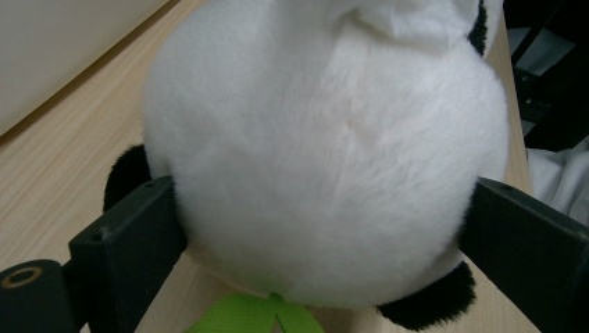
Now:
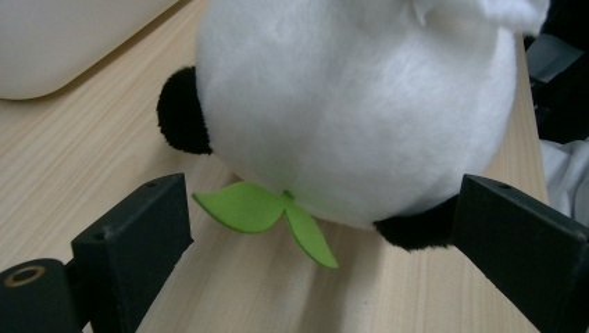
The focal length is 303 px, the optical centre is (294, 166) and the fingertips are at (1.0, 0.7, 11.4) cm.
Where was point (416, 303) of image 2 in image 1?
out of view
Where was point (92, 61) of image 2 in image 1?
[34, 105]
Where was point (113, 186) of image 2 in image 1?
[53, 251]
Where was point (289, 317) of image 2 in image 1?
out of view
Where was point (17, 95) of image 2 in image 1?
out of view
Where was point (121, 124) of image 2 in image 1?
[67, 176]
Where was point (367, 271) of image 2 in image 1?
out of view
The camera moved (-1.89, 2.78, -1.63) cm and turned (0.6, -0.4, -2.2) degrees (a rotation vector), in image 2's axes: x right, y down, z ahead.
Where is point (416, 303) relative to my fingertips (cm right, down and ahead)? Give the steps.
Same point in image 1: out of view, so can't triangulate
Estimated depth ≈ 15.4 cm
Right of the camera = (x − centre x) × depth / focal length = (416 − 294) × 15.4 / 303 = 6.2 cm
Down from the camera = (y − centre y) × depth / focal length = (303 − 166) × 15.4 / 303 = 7.0 cm
Offset = (right, down, depth) − fingertips = (6.2, 7.0, 15.4) − (1.0, 0.7, 11.4) = (5.2, 6.3, 4.0) cm
Would closing now pinch that exact spot? no
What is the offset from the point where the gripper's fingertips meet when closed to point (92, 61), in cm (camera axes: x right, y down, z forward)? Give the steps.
Same point in image 1: (34, 105)
Lens distortion: small
Corrected for the turn = (34, 105) rotated by (-0.6, 0.4, 2.2) degrees = (41, 99)
Parallax in x = 41 − 92 = -51 px
Pixels from centre = 41 − 294 = -253 px
Depth = (focal length × move right − pixels from centre × move ahead) / parallax = (303 × (-1.89) − (-253) × (-1.63)) / (-51) = (-572.67 − 412.39) / (-51) = -985.06 / (-51) = 19.3 cm
Right of the camera ≈ -13.0 cm
Down from the camera ≈ -6.8 cm
Offset = (right, down, depth) − fingertips = (-13.0, -6.8, 19.3) − (1.0, 0.7, 11.4) = (-14.0, -7.5, 7.9) cm
Would closing now pinch that exact spot? no
